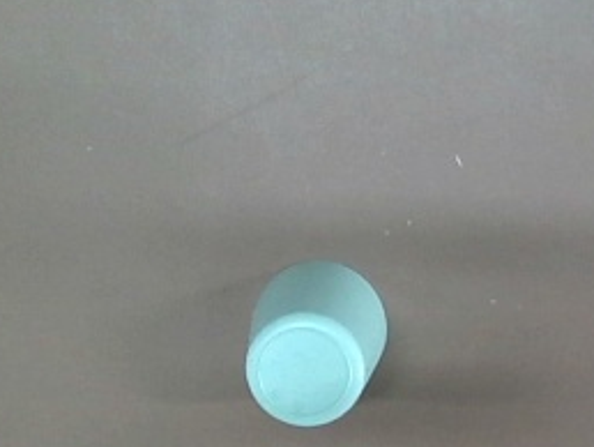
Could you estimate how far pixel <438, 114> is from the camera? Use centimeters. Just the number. 47.9
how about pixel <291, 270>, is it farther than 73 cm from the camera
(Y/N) N
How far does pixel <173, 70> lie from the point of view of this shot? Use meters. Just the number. 0.491
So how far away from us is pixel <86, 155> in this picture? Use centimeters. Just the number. 50.3
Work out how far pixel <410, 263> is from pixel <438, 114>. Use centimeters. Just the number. 8.3
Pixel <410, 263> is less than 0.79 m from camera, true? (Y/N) Y
